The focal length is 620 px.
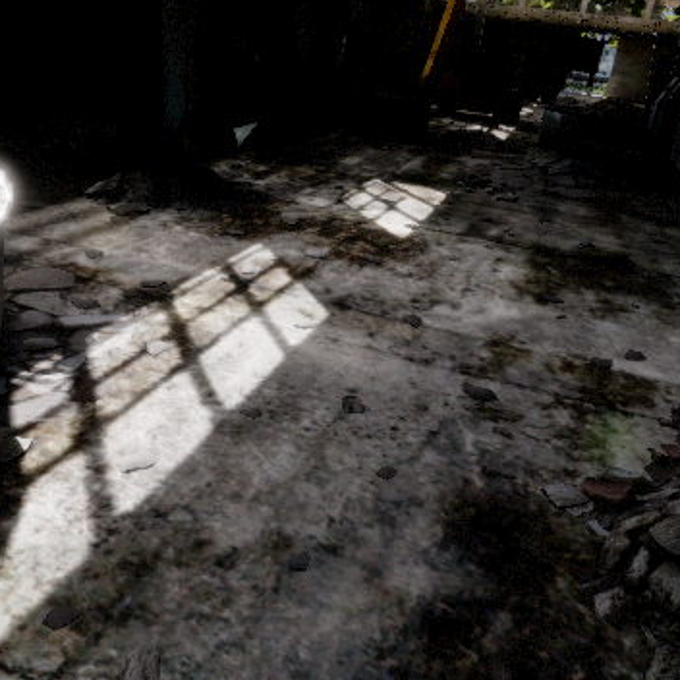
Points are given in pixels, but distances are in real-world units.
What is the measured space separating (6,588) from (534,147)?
14755 mm

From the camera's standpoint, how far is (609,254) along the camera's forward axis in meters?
7.04

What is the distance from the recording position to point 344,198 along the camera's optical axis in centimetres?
821

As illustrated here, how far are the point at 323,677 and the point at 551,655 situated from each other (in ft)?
2.74

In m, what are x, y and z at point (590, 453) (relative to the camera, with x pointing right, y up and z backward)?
(1.39, -0.63, -3.42)

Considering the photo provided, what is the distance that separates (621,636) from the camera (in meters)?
2.35

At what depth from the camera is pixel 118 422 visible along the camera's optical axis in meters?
3.27

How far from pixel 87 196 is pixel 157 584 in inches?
224

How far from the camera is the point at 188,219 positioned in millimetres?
6650

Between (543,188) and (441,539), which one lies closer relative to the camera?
(441,539)

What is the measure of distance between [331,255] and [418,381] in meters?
2.40

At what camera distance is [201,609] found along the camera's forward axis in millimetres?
2286

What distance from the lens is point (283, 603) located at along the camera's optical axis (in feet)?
7.68

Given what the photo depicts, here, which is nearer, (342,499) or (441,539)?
(441,539)

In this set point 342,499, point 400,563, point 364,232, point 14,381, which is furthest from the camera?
point 364,232

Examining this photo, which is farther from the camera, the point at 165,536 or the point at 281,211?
the point at 281,211

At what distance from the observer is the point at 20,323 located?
163 inches

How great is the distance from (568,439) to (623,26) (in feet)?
154

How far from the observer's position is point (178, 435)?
3211 millimetres

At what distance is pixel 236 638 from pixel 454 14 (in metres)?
29.8

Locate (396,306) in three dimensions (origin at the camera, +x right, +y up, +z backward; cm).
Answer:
(47, 28, -504)

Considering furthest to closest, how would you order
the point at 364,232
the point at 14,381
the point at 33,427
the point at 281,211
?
the point at 281,211
the point at 364,232
the point at 14,381
the point at 33,427

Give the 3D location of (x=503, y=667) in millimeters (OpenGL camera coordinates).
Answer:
(572, -1145, -2173)
